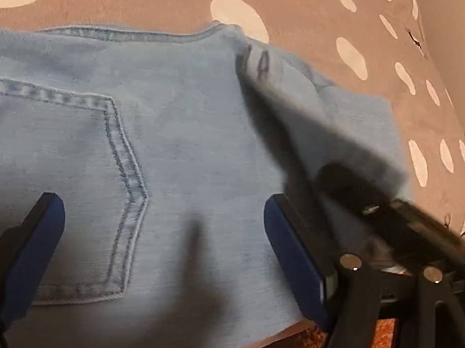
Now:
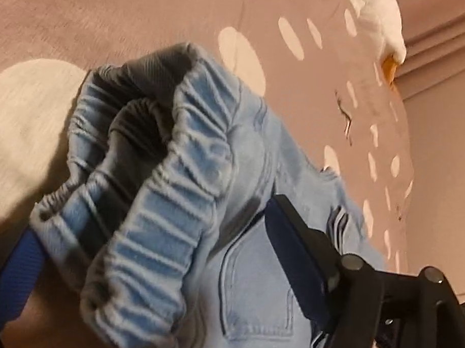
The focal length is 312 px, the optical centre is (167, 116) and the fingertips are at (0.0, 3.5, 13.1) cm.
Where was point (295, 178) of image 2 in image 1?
[66, 71]
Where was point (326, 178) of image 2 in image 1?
[192, 38]
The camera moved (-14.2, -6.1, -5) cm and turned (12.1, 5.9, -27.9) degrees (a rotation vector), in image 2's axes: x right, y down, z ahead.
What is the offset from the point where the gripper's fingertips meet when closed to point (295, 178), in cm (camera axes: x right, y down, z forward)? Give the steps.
In image 1: (66, 71)
Lens distortion: noticeable, but triangulation still works here
With the camera's turn undone = (66, 71) rotated by (-12.1, -5.9, 27.9) degrees = (51, 84)
Disparity in x = 51 − 295 = -244 px
Pixels from centre = 51 − 167 = -116 px
Depth = (focal length × move right − pixels from centre × move ahead) ÷ disparity = (312 × (-14.2) − (-116) × (-5)) ÷ (-244) = (-4430.4 − 580) ÷ (-244) = -5010.4 ÷ (-244) = 20.5 cm
Right of the camera ≈ 9.0 cm
Down from the camera ≈ 4.3 cm
Offset = (right, down, depth) − fingertips = (9.0, 4.3, 20.5) − (0.0, 3.5, 13.1) = (9.0, 0.8, 7.4) cm
Would the fingertips close on that exact spot? no
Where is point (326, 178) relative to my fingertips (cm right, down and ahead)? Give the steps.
In image 1: (192, 38)
Lens distortion: too large to triangulate
Estimated depth ≈ 26.5 cm
Right of the camera ≈ 15.1 cm
Down from the camera ≈ 5.8 cm
Offset = (right, down, depth) − fingertips = (15.1, 5.8, 26.5) − (0.0, 3.5, 13.1) = (15.1, 2.3, 13.4) cm
Would the fingertips close on that exact spot? no
